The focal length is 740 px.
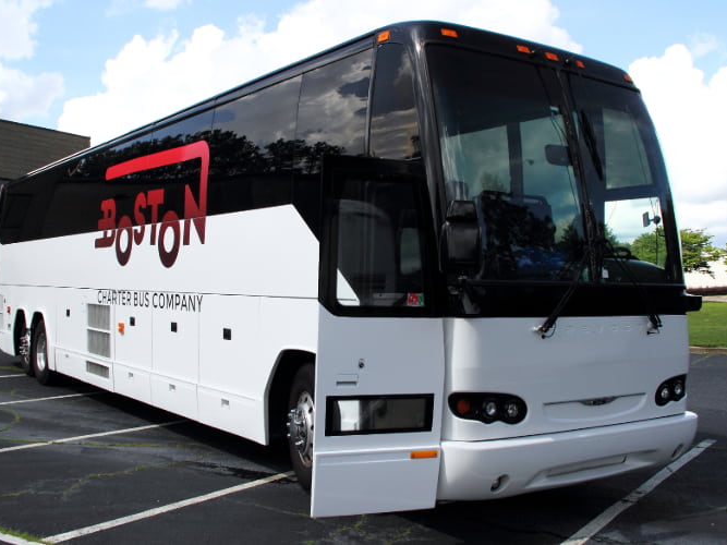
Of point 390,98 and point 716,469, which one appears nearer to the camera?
point 390,98

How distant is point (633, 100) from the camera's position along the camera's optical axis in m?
5.86

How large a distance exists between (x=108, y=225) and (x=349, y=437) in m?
6.05

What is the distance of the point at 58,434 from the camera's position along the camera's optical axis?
824 centimetres

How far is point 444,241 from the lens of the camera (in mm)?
4424

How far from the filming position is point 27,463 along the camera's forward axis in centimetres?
687

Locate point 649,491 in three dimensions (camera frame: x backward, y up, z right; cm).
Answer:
(-608, -177, 232)

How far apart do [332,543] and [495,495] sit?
1113mm

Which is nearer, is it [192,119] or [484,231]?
[484,231]

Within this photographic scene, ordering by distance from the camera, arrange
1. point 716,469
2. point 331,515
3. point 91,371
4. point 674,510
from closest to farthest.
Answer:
1. point 331,515
2. point 674,510
3. point 716,469
4. point 91,371

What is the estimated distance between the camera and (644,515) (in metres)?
5.47

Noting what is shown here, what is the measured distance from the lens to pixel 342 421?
4.50 m

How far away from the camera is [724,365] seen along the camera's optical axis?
14.3 meters

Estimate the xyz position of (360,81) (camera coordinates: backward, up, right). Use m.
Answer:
(-5.46, 1.40, -0.02)

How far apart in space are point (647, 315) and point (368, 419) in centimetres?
217

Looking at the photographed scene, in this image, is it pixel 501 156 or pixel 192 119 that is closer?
pixel 501 156

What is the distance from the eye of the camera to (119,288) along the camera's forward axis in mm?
9025

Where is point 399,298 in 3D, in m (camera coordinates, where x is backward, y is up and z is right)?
(-4.66, -0.16, 0.22)

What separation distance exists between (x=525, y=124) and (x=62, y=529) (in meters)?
4.22

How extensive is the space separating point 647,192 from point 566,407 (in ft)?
5.91

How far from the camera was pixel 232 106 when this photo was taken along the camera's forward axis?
7154 millimetres

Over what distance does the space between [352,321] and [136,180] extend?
517 cm

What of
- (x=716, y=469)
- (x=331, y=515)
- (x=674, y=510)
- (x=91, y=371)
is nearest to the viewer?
(x=331, y=515)
